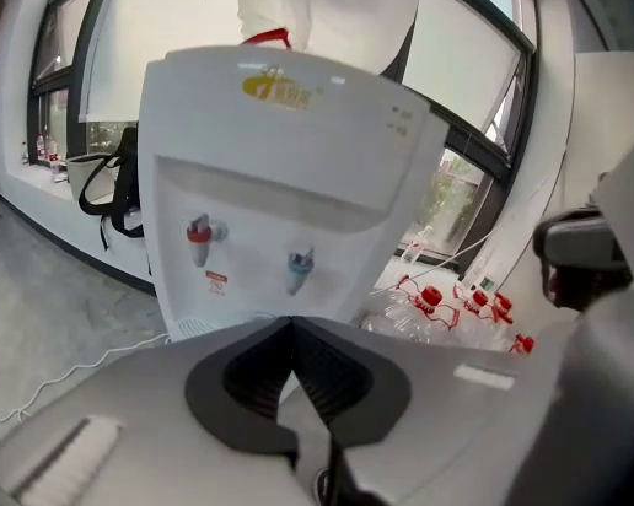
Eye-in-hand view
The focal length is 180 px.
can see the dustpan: false
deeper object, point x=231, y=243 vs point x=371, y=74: point x=231, y=243
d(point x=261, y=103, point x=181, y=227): 16cm
